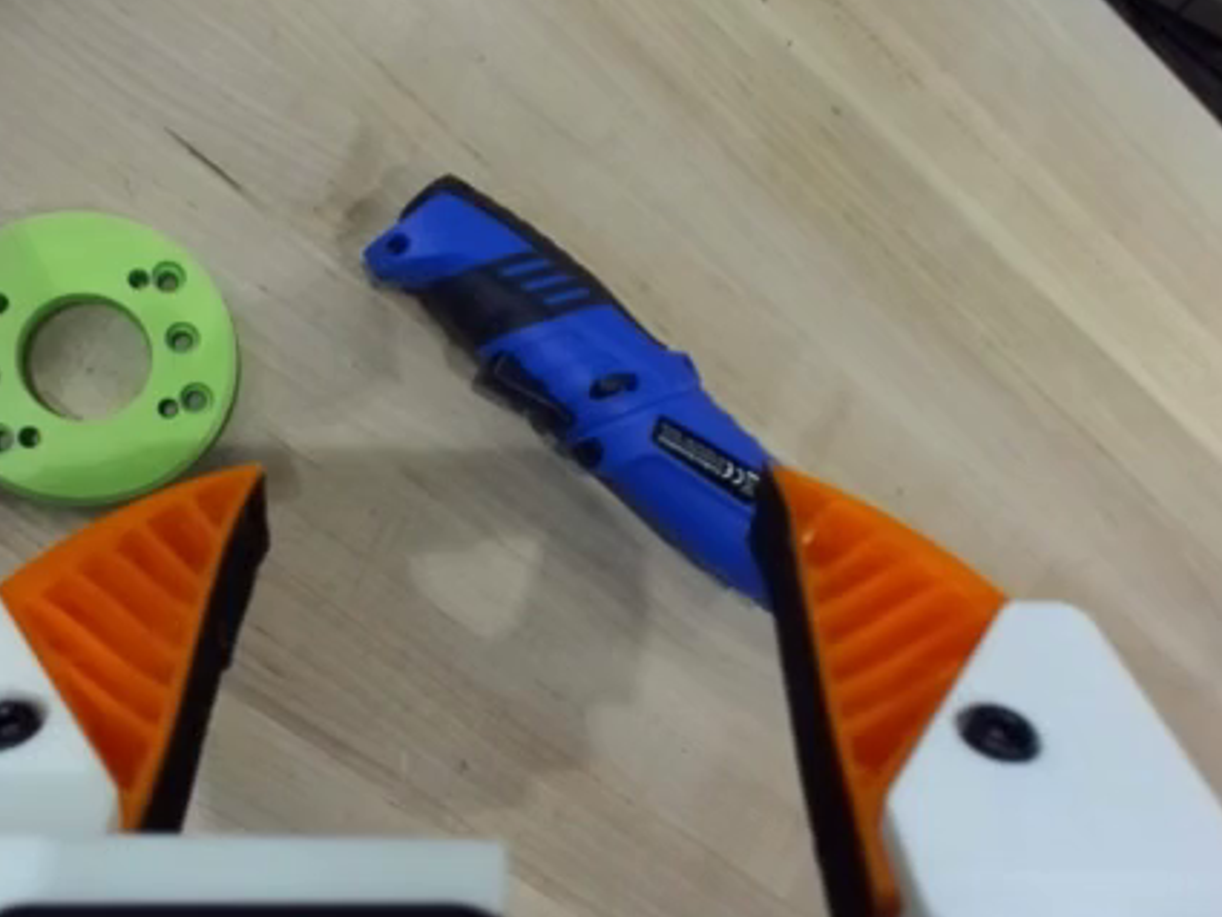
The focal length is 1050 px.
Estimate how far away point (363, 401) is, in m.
0.351
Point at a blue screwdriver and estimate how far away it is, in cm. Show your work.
Position in the image: (590, 406)
Edges: (555, 439), (649, 330)
Size in pixels = sqrt((649 - 555)^2 + (439 - 330)^2) = 144 px
Real size ≈ 4.6 cm
Distance from the camera = focal length * real size / size in pixels = 1050 * 4.6 / 144 = 33.5 cm
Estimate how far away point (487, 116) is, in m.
0.367
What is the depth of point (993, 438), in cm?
42.8
